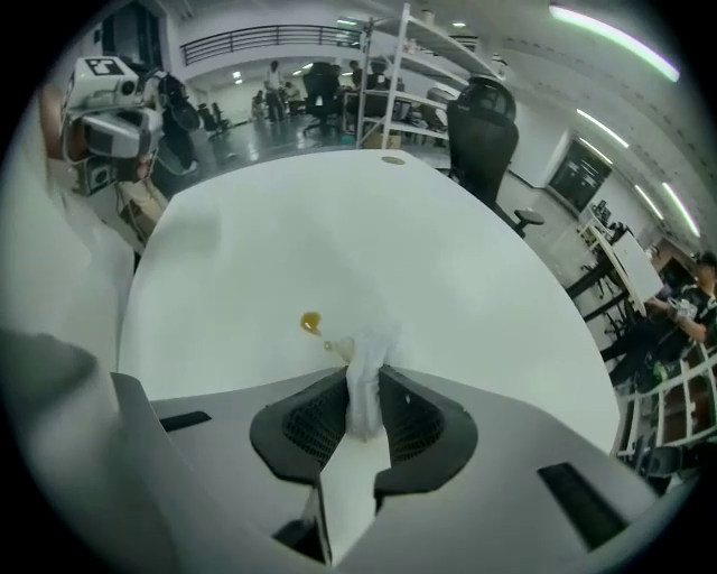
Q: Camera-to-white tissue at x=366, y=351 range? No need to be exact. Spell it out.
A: one hundred twelve millimetres
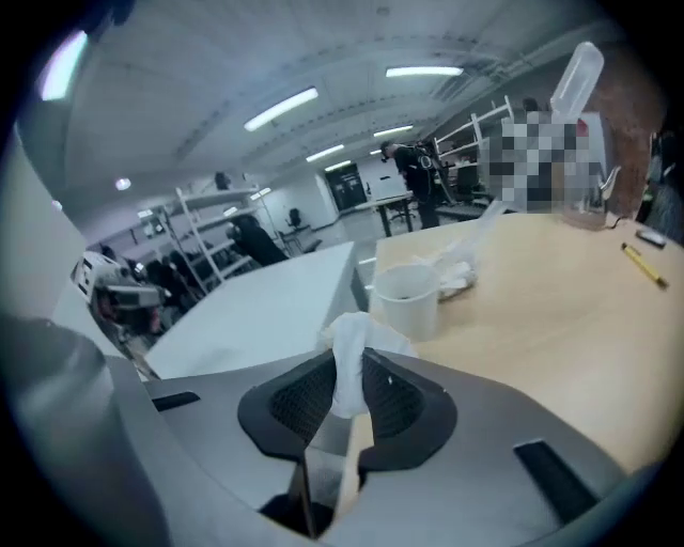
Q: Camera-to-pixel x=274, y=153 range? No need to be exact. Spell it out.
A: three thousand six hundred twenty-eight millimetres
